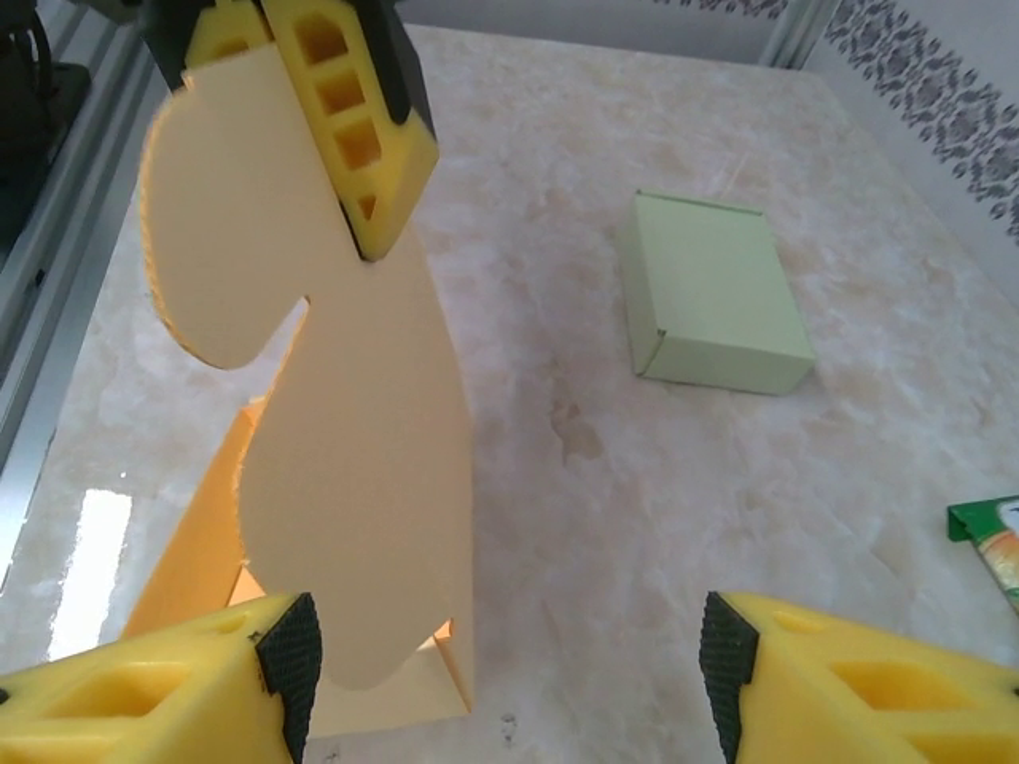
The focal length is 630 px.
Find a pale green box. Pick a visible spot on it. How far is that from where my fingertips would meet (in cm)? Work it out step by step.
Where the fingertips would meet: at (514, 625), depth ≈ 9.3 cm
Pale green box: at (712, 317), depth ≈ 39.4 cm
Forward = object depth − fingertip depth = 39.4 − 9.3 = 30.1 cm
Right of the fingertips ≈ 12.7 cm
Down from the fingertips ≈ -8.0 cm
Straight-line distance = √(forward² + right² + down²) = √(30.1² + 12.7² + (-8.0)²) = 33.6 cm
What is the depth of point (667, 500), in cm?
35.6
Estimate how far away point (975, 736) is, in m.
0.06
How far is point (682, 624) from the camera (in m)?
0.31
